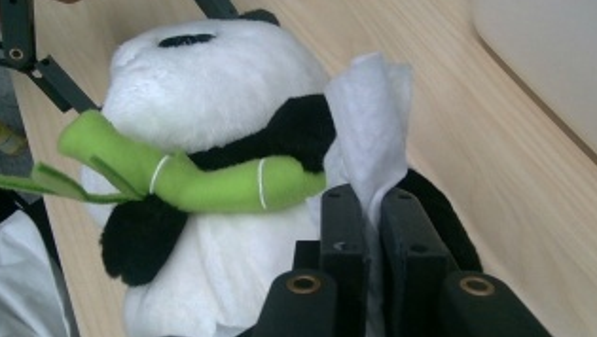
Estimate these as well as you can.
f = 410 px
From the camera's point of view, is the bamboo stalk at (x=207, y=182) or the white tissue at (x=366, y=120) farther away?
the bamboo stalk
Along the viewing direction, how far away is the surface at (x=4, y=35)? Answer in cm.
about 19.3 cm
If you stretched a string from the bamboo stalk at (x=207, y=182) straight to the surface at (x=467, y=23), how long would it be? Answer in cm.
about 24.4 cm
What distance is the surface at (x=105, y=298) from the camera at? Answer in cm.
about 25.4 cm
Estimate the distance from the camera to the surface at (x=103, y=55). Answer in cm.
about 34.9 cm
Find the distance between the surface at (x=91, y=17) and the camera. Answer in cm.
about 37.2 cm
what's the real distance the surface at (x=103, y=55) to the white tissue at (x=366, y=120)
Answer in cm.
about 31.6 cm
